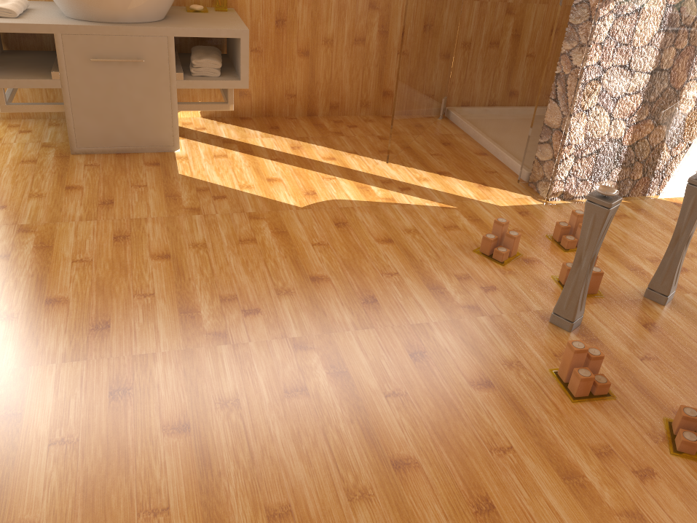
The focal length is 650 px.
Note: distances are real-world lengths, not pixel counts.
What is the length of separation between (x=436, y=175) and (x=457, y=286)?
0.98 meters

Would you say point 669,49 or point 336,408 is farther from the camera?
point 669,49

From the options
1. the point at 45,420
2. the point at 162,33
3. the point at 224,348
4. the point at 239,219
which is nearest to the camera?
the point at 45,420

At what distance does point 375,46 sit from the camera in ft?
11.8

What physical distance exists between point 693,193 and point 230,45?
223 centimetres

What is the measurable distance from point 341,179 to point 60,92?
153 cm

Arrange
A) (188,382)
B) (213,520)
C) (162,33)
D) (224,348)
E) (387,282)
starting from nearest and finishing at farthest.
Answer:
(213,520) → (188,382) → (224,348) → (387,282) → (162,33)

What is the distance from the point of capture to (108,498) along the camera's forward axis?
139cm

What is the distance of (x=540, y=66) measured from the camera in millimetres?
3964

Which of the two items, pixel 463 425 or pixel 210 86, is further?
pixel 210 86

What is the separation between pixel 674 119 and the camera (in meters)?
2.87

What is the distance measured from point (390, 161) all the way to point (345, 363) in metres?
1.52

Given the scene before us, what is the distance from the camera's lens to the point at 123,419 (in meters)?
1.59

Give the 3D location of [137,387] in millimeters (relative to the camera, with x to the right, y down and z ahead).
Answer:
(-553, 331, 1691)

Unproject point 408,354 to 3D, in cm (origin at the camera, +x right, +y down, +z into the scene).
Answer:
(18, 27, 191)

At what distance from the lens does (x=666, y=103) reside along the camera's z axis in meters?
2.82

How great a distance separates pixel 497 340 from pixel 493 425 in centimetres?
38

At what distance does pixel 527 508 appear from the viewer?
57.6 inches

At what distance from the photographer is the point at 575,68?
2638mm

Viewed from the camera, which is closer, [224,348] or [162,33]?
[224,348]

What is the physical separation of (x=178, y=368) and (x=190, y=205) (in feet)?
3.31

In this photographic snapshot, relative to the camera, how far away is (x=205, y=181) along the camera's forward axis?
2829 millimetres

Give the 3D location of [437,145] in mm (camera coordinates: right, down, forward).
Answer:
(477, -624, 3467)
